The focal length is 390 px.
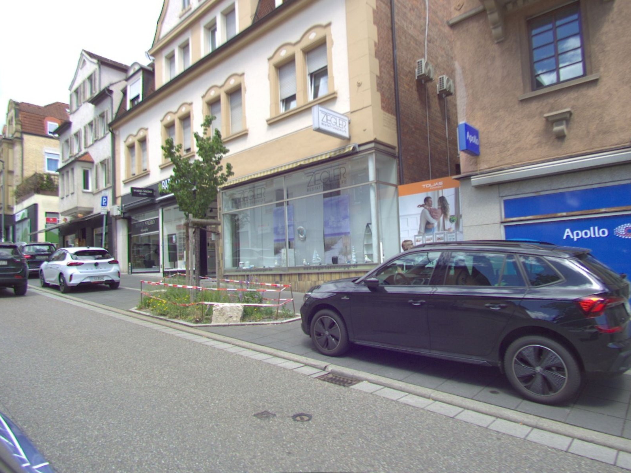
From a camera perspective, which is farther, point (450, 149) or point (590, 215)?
point (450, 149)

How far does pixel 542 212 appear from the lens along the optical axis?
24.8 ft

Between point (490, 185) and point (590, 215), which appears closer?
point (590, 215)

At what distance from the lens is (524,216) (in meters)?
7.79

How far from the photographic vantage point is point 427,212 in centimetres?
1037

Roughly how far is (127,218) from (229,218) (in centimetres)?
894

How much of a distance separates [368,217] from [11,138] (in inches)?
1705

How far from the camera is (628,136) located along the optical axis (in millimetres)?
6703

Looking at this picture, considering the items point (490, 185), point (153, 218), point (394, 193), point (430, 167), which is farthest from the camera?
point (153, 218)

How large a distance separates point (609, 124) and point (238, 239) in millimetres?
11807

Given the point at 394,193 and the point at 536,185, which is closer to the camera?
the point at 536,185

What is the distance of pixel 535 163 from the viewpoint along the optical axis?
296 inches

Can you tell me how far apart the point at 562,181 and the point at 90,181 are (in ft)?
99.3

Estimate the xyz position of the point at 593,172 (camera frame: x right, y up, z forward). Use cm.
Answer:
(501, 112, 701)

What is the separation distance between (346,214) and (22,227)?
35413 mm

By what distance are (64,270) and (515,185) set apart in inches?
512

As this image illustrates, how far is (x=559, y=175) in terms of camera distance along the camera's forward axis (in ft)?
24.2

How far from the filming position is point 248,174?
13529mm

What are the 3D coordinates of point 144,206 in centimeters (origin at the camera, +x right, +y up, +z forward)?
(-830, 141, 1922)

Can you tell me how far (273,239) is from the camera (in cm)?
1392

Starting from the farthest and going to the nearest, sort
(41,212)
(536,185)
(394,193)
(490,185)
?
1. (41,212)
2. (394,193)
3. (490,185)
4. (536,185)

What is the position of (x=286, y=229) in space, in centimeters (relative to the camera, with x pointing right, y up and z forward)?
(-95, 22, 1283)

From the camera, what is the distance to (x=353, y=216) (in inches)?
453
